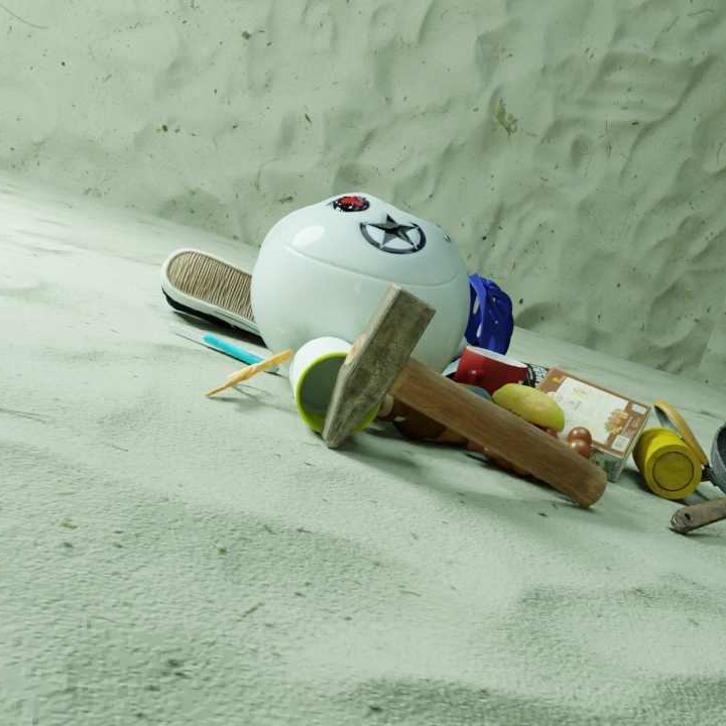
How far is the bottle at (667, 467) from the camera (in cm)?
120.7
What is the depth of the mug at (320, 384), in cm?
92.5
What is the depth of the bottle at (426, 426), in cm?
100.2
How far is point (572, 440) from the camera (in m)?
0.965
